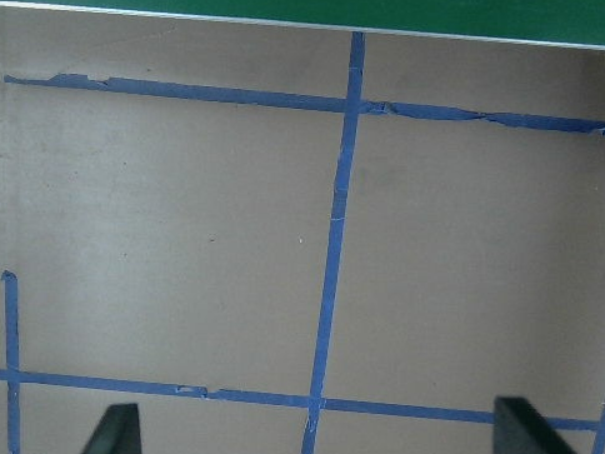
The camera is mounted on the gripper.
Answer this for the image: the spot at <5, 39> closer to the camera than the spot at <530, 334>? Yes.
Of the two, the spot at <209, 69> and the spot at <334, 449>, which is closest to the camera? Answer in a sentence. In the comparison between the spot at <209, 69> and the spot at <334, 449>, the closer to the camera is the spot at <209, 69>.
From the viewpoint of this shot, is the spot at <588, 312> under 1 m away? Yes.
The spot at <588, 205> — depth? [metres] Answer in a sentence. In camera coordinates, the spot at <588, 205> has a depth of 0.441 m.
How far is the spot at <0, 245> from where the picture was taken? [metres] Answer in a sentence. From the viewpoint of this photo, the spot at <0, 245> is 0.435 m away.
